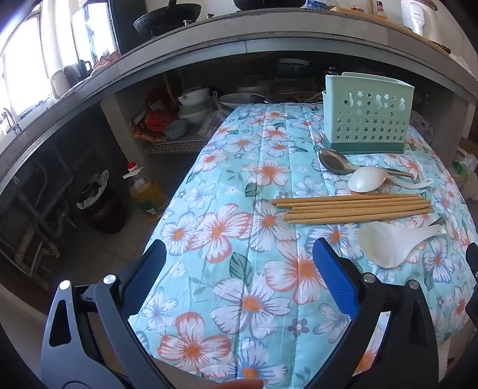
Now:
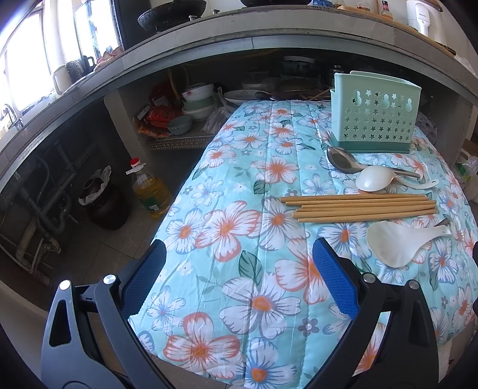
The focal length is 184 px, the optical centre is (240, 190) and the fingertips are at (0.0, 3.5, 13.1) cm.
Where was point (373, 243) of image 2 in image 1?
[364, 244]
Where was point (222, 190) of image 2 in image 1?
[215, 193]
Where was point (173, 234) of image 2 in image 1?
[167, 236]
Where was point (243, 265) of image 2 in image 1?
[234, 267]
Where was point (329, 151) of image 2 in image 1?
[321, 153]
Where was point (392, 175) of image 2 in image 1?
[385, 176]
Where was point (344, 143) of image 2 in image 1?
[336, 145]
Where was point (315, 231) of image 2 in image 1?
[305, 232]
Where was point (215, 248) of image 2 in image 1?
[207, 250]
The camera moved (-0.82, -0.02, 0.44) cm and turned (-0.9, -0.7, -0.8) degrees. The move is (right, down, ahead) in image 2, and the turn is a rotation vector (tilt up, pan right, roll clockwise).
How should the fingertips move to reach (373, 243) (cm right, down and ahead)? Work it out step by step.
Same point in image 1: (364, 244)
Lens distortion: too large to triangulate
Estimated depth ≈ 15.6 cm
Right of the camera ≈ 14.5 cm
Down from the camera ≈ 5.8 cm
Offset = (right, down, depth) - fingertips = (14.5, 5.8, 15.6) - (0.0, 3.5, 13.1) = (14.5, 2.3, 2.5) cm
Between the fingers? no
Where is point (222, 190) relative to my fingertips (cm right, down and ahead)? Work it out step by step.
Same point in image 1: (215, 193)
Lens distortion: small
Corrected for the turn = (215, 193) rotated by (0.9, 0.7, 0.8) degrees = (217, 190)
Disparity in x = 217 - 222 = -5 px, too small to triangulate
Estimated depth ≈ 25.1 cm
Right of the camera = (x - centre x) * depth / focal length = (222 - 240) * 25.1 / 184 = -2.5 cm
Down from the camera = (y - centre y) * depth / focal length = (190 - 190) * 25.1 / 184 = 0.0 cm
Offset = (right, down, depth) - fingertips = (-2.5, 0.0, 25.1) - (0.0, 3.5, 13.1) = (-2.5, -3.5, 12.0) cm
Between the fingers? no
